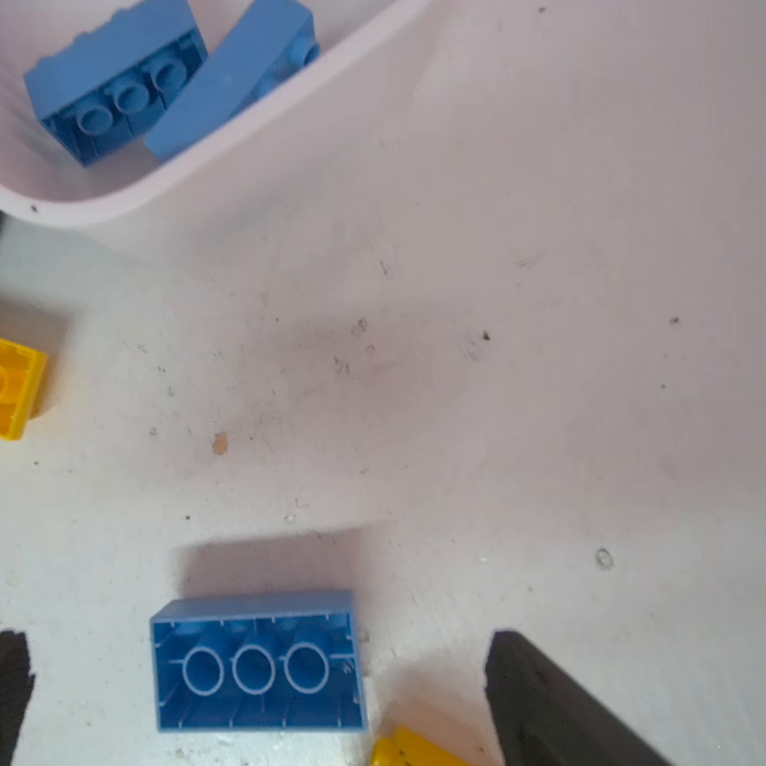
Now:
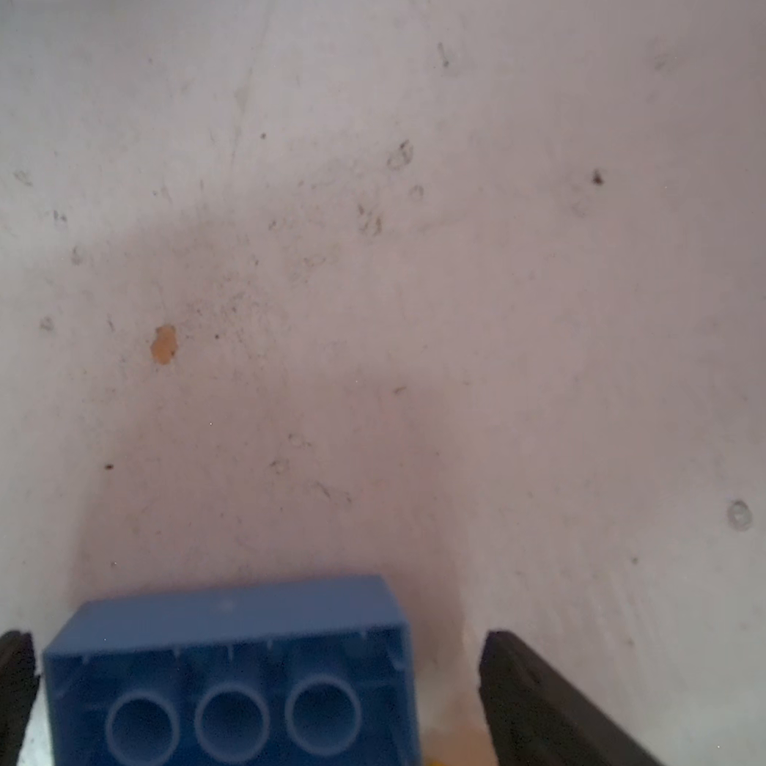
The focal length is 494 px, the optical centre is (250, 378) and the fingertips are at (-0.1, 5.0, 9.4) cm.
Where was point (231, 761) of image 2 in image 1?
[253, 693]
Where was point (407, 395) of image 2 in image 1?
[369, 474]
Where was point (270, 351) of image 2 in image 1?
[282, 447]
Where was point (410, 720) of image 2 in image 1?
[357, 672]
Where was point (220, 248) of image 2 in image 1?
[252, 385]
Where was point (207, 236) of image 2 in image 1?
[245, 378]
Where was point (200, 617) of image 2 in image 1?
[238, 606]
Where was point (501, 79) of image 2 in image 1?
[420, 279]
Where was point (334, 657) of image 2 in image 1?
[316, 634]
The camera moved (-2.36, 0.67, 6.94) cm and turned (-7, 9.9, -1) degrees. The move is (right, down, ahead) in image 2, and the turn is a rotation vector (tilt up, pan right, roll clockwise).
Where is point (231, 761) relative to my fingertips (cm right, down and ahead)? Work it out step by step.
Same point in image 1: (253, 693)
Lens distortion: small
Without the rotation = (253, 693) rotated by (7, -9.9, 1) degrees = (165, 617)
Shift in y = 617 - 761 = -144 px
Pixels from centre = 617 - 378 = 239 px
Depth = (focal length * move down - pixels from centre * move ahead) / shift = (494 * 0.67 - 239 * 6.94) / (-144) = (330.98 - 1658.66) / (-144) = -1327.68 / (-144) = 9.2 cm
Right of the camera ~ -0.3 cm
Down from the camera ~ 6.7 cm
Offset = (right, down, depth) - fingertips = (-0.3, 6.7, 9.2) - (-0.1, 5.0, 9.4) = (-0.2, 1.7, -0.2) cm
Between the fingers? maybe
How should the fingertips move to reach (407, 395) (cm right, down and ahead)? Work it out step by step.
Same point in image 1: (369, 474)
Lens distortion: small
Without the rotation = (369, 474) rotated by (7, -9.9, 1) degrees = (279, 412)
Shift in x = 279 - 407 = -128 px
Pixels from centre = 279 - 250 = 29 px
Depth = (focal length * move right - pixels from centre * move ahead) / shift = (494 * (-2.36) - 29 * 6.94) / (-128) = (-1165.84 - 201.26) / (-128) = -1367.1 / (-128) = 10.7 cm
Right of the camera = (x - centre x) * depth / focal length = (407 - 250) * 10.7 / 494 = 3.4 cm
Down from the camera = (y - centre y) * depth / focal length = (395 - 378) * 10.7 / 494 = 0.4 cm
Offset = (right, down, depth) - fingertips = (3.4, 0.4, 10.7) - (-0.1, 5.0, 9.4) = (3.5, -4.6, 1.3) cm
Between the fingers? no
